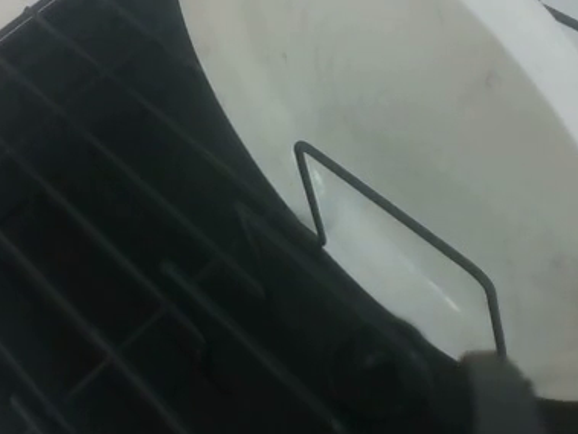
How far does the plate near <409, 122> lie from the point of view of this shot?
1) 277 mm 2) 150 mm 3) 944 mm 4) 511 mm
1) 277 mm
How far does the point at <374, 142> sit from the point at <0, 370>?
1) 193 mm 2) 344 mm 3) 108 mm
1) 193 mm
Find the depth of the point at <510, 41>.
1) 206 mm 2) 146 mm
1) 206 mm
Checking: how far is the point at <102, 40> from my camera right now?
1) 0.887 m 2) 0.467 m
2) 0.467 m
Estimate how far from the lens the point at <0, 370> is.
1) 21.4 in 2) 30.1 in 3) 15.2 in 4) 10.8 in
3) 15.2 in
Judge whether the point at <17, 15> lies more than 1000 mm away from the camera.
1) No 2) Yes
1) No
